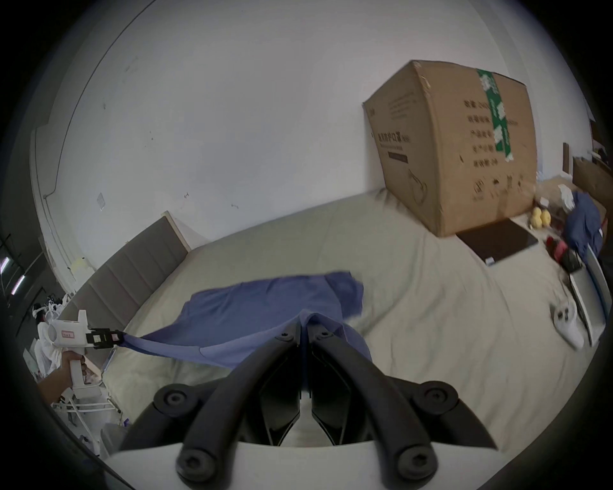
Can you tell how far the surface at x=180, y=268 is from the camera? 103.6 cm
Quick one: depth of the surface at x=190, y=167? 97.9 cm
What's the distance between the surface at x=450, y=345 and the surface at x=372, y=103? 90.8 cm
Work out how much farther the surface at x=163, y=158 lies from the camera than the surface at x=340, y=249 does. 35.5 cm
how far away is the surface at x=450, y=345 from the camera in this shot 21.7 cm
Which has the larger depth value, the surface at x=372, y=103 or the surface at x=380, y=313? the surface at x=372, y=103
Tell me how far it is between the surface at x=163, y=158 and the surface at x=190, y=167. 28.1 cm
